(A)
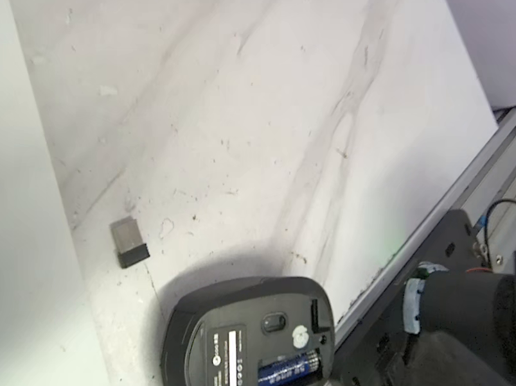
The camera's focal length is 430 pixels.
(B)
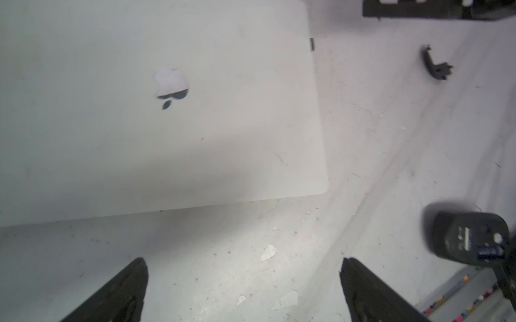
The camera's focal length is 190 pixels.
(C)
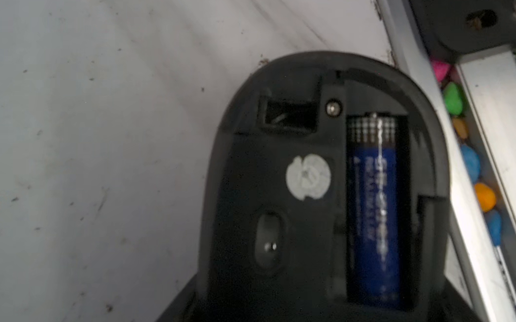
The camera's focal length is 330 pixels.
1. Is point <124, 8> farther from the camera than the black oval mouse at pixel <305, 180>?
yes
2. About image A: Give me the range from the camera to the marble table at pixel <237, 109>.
26.6cm
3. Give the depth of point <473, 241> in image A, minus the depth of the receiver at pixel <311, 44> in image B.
17.0cm
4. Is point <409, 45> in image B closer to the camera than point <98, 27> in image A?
no
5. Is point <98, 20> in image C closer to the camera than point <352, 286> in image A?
yes
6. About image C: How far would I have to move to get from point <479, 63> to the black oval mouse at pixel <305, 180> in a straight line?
8.3cm
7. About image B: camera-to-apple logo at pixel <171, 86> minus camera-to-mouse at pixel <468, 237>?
-6.0cm
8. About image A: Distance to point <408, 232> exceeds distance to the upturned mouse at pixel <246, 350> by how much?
14.4cm
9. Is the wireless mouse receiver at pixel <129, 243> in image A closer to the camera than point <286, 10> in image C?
no
